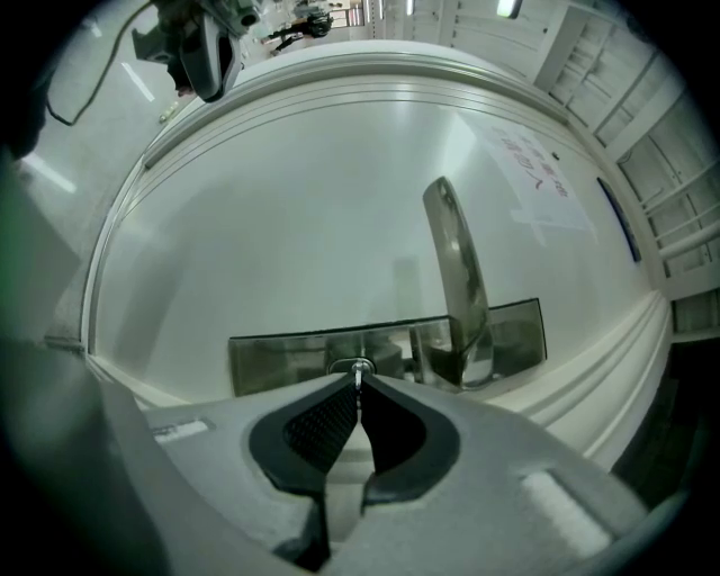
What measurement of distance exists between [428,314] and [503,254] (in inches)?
4.40

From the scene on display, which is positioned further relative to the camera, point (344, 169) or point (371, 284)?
point (344, 169)

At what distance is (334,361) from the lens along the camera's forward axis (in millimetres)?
132

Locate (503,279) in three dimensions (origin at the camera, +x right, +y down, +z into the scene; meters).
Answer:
(0.144, -0.008, 0.144)

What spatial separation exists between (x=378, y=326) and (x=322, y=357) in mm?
54

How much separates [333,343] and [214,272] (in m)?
0.174

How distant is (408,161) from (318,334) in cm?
23.4

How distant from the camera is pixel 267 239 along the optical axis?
0.173 meters

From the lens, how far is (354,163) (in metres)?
0.192

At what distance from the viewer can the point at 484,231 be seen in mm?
158

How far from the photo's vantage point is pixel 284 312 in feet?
0.497

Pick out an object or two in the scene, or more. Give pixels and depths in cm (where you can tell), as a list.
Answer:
- lock plate (281,361): 13.4 cm
- round keyhole (356,366)

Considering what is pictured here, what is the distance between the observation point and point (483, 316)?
79 mm

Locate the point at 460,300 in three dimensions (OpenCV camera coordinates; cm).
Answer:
(5.4, 0.8, 8.6)

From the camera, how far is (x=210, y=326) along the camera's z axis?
0.501 ft

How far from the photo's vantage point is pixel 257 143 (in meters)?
0.232

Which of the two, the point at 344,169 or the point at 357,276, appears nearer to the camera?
the point at 357,276

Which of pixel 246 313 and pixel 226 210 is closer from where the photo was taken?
pixel 246 313
